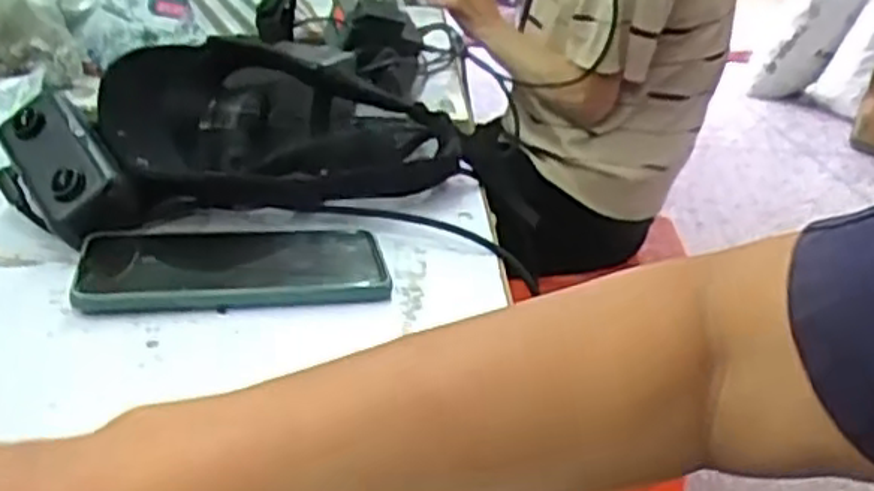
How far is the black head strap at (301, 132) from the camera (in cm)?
60.5
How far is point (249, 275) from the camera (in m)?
0.483
